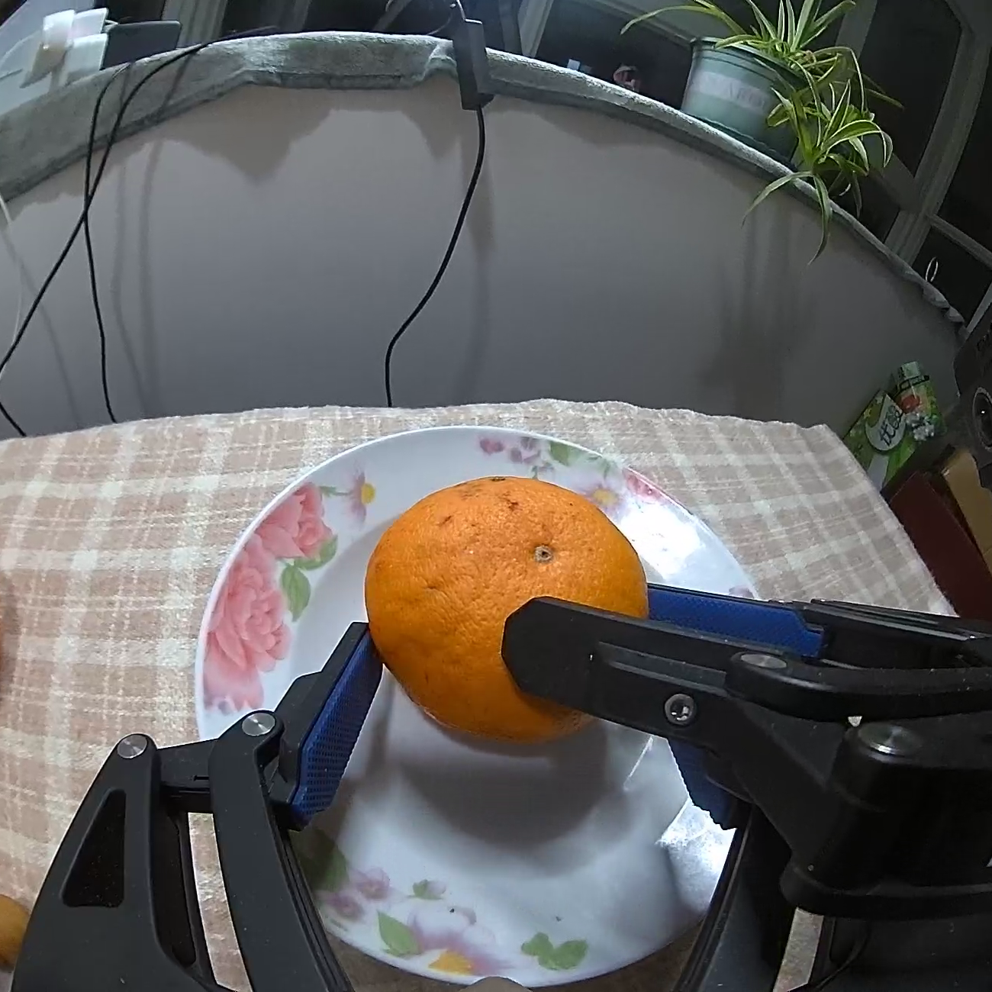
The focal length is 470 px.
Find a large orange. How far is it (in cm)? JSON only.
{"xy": [476, 549], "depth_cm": 10.0}
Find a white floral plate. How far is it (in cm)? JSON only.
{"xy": [459, 859], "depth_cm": 9.6}
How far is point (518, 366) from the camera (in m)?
0.413
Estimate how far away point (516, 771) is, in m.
0.124
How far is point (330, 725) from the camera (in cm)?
7.9
